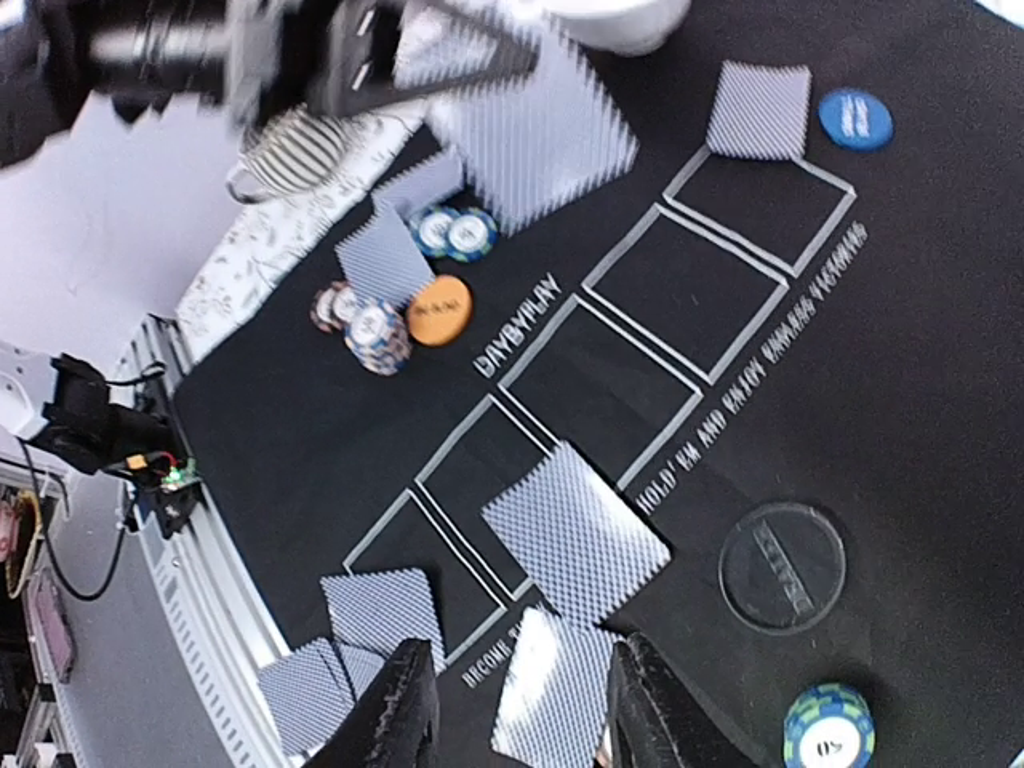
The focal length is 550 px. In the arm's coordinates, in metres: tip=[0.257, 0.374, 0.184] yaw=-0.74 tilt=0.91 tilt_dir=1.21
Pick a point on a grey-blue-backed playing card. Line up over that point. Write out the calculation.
Grey-blue-backed playing card: pixel (528, 136)
Going straight down, the gripper lands at: (678, 610)
Offset right in the picture ≈ -0.011 m
Offset up in the picture ≈ 0.174 m
Picture right, in the arm's axes = (cos(yaw), sin(yaw)) = (cos(-0.74), sin(-0.74)) = (0.738, -0.674)
Picture up, in the arm's axes = (-sin(yaw), cos(yaw)) = (0.674, 0.738)
Move = offset right × picture right + offset up × picture up = -0.011 × (0.738, -0.674) + 0.174 × (0.674, 0.738) = (0.109, 0.136) m
New position = tip + move = (0.257, 0.374) + (0.109, 0.136) = (0.366, 0.510) m
Distance to move = √(0.109² + 0.136²) = 0.174 m
Lined up already (within 0.02 m)? 0.174 ≥ 0.02, so no
